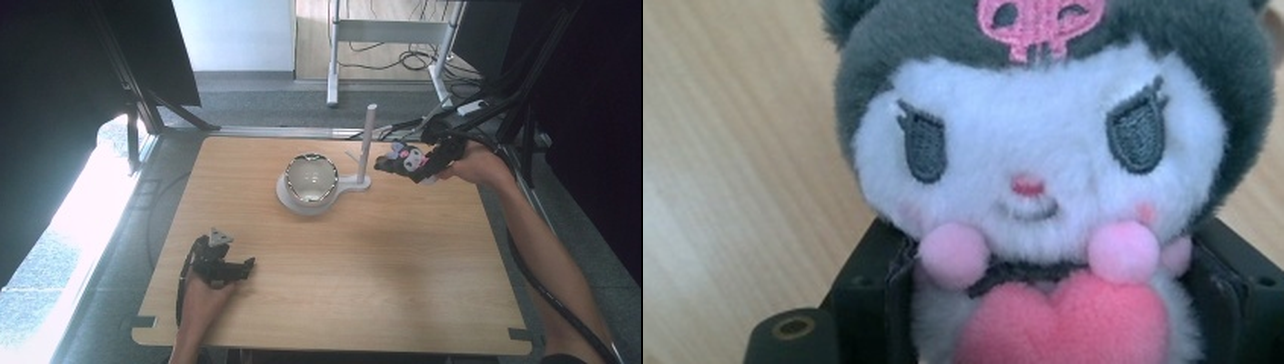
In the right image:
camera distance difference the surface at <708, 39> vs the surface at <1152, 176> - 24.4 centimeters
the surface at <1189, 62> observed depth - 6.6 centimeters
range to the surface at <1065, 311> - 6.8 centimeters
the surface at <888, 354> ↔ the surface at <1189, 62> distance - 6.0 centimeters
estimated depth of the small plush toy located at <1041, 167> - 6.9 centimeters
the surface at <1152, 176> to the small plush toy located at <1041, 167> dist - 1.6 centimeters
